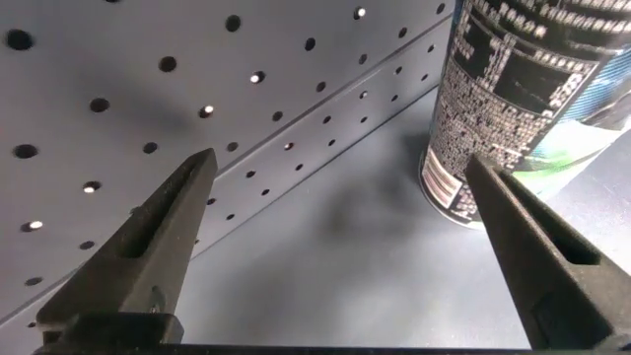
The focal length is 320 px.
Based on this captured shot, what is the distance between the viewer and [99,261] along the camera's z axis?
7.4cm

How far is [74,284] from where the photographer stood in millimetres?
69

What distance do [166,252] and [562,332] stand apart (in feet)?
0.324

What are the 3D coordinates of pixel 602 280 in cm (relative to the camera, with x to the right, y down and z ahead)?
(6.5, 2.2, 7.2)

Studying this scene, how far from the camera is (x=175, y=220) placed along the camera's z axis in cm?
9.0

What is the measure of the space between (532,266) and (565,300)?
1.2 centimetres

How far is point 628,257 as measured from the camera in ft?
0.516

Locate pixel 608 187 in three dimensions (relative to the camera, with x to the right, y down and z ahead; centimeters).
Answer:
(15.9, 0.3, 17.2)

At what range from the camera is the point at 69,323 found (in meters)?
0.061

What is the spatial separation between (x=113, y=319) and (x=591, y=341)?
9.7cm

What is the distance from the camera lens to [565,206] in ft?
0.563

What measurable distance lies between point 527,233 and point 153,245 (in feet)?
0.322

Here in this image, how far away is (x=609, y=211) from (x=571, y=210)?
1.8 centimetres

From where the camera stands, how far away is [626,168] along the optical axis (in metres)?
0.175

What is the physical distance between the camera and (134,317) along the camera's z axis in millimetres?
64

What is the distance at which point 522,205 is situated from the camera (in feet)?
0.309

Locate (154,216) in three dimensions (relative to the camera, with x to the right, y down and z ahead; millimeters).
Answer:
(-44, 9, 89)
